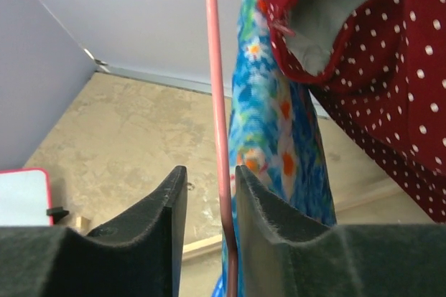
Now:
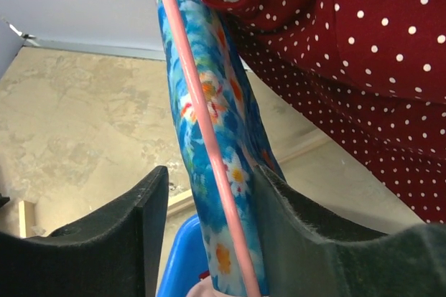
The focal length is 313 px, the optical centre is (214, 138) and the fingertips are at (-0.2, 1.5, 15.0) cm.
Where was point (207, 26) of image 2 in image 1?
[269, 101]
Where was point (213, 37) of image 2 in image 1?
[273, 112]
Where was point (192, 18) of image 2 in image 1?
[256, 92]
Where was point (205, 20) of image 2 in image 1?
[269, 95]
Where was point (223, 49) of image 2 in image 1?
[284, 122]
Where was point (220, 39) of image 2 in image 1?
[282, 111]
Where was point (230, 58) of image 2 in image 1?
[292, 127]
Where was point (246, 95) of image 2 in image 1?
[307, 163]
